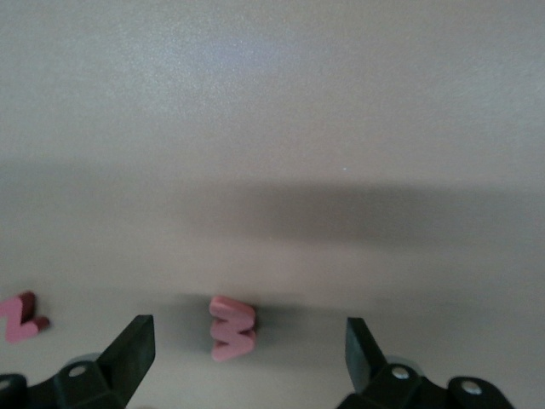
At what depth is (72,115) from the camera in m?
0.166

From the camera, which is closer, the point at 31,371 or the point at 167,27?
the point at 167,27

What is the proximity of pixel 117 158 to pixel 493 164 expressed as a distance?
0.191m

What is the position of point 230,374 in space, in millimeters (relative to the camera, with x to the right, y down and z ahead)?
(-26, 100, 194)

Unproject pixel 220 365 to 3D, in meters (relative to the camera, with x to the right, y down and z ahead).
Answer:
(-0.032, 0.094, 0.193)

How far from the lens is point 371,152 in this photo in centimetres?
16.5

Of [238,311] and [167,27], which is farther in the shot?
[238,311]

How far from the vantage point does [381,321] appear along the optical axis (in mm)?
184

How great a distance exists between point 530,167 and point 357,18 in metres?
0.114

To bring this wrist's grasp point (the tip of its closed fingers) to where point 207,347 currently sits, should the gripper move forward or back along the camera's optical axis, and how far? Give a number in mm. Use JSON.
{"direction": "forward", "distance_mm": 26}

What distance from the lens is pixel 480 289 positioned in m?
0.178

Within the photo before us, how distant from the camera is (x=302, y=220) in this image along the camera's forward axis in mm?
173

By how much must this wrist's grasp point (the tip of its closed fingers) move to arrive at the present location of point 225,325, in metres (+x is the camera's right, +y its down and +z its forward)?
(-0.016, 0.005, 0.014)

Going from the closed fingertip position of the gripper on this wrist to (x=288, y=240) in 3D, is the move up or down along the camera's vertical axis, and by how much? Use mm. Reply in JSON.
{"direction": "up", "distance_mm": 41}

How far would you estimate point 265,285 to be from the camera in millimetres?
181

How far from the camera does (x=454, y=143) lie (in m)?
0.163

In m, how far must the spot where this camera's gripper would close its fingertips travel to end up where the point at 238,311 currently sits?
0.016

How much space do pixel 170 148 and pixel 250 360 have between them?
128mm

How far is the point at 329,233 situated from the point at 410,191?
4.6cm

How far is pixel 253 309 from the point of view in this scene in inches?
7.18

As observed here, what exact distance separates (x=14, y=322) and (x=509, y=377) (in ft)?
0.922

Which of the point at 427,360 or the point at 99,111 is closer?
the point at 99,111

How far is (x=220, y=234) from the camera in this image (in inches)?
6.93

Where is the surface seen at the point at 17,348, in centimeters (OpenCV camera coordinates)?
(-15.3, 8.5, 19.4)
